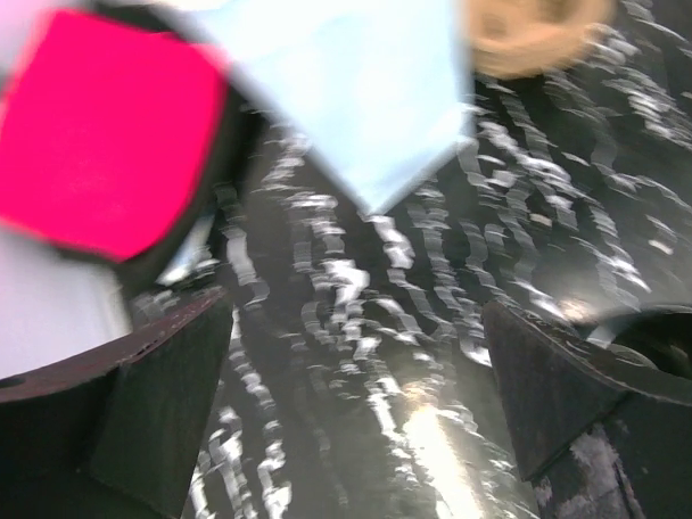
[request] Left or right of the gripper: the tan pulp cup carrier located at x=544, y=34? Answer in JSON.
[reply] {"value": "right"}
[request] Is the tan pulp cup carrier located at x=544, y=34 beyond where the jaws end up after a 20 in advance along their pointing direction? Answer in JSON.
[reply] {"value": false}
